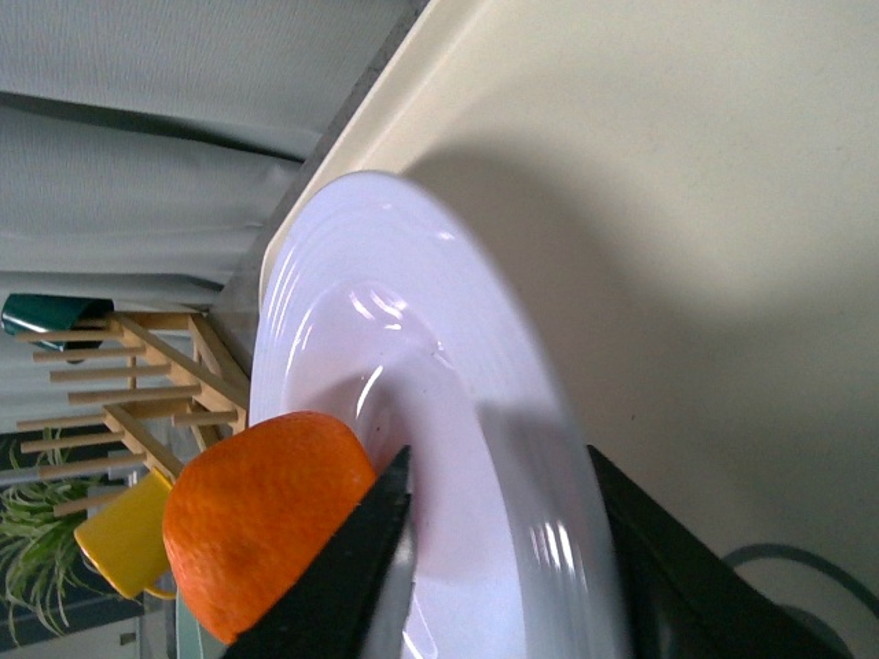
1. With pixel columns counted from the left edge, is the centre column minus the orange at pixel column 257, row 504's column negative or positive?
Positive.
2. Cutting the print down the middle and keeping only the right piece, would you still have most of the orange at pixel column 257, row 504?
No.
